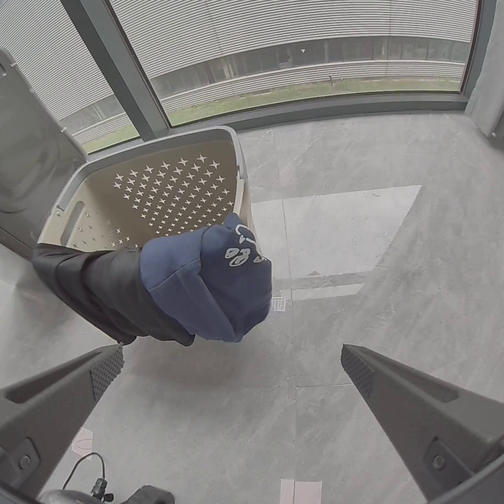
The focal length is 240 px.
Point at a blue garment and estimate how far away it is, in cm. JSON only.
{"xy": [209, 276], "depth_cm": 25.3}
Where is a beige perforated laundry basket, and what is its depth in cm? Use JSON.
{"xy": [173, 184], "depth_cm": 51.2}
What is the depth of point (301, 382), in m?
0.434
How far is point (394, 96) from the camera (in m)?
0.808
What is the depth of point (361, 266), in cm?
53.5
